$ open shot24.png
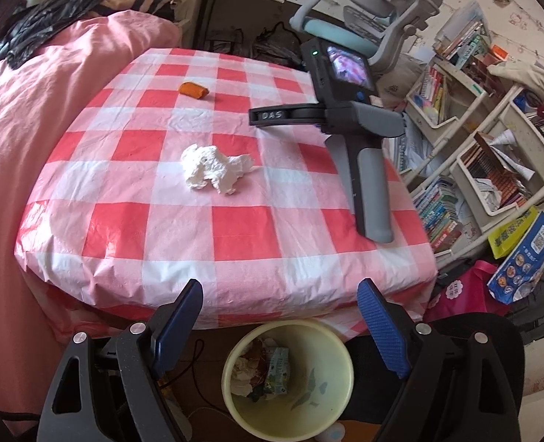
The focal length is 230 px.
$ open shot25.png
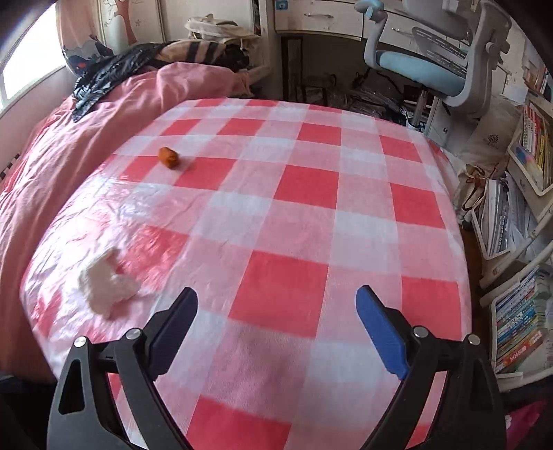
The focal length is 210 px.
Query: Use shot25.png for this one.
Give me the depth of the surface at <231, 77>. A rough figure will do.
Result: about 490 mm
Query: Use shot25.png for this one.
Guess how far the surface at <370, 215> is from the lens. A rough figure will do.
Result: about 171 mm
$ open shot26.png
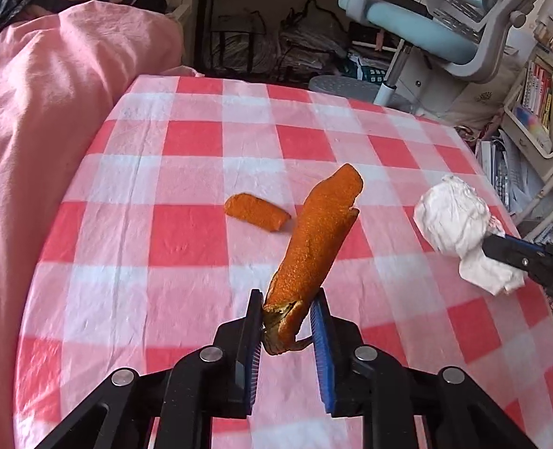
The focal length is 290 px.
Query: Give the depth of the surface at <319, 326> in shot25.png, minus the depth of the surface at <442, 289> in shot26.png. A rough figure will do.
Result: -98 mm
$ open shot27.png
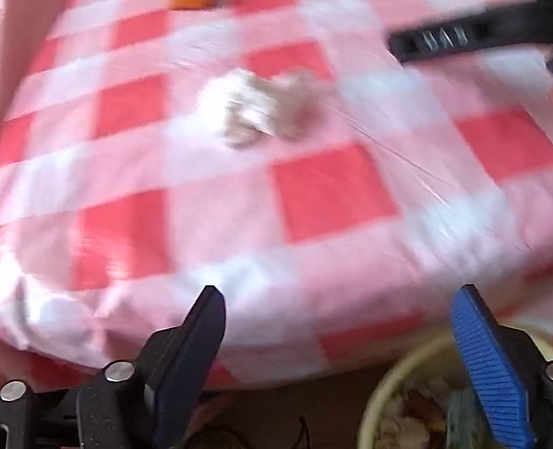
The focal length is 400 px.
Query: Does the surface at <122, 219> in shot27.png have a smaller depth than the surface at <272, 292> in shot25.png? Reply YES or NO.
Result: NO
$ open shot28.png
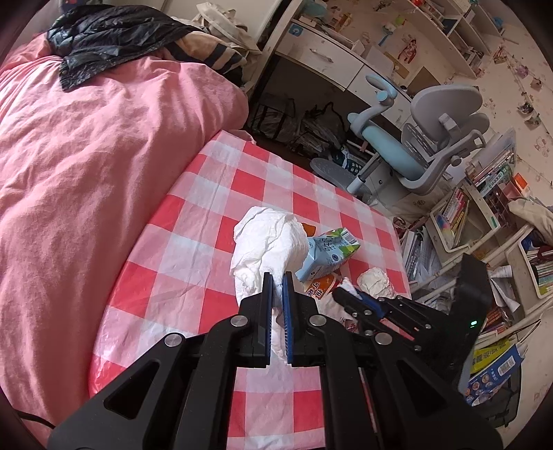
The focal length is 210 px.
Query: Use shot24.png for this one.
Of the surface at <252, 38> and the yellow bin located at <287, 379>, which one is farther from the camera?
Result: the surface at <252, 38>
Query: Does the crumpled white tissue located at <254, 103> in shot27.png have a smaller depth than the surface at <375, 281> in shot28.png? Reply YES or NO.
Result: YES
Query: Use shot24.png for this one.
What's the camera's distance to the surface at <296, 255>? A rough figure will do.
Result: about 196 mm
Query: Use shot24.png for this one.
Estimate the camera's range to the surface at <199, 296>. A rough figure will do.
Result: about 109 mm
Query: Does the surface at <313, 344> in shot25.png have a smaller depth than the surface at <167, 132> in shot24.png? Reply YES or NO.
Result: YES
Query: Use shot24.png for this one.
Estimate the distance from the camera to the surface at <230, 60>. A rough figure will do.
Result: about 388 mm
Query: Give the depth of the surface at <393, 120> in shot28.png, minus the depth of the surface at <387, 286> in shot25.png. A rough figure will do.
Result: 838 mm
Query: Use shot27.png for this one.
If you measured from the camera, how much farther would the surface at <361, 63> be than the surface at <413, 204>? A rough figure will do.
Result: about 61 mm
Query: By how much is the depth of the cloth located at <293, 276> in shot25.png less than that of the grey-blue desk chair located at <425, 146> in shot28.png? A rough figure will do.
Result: 477 mm
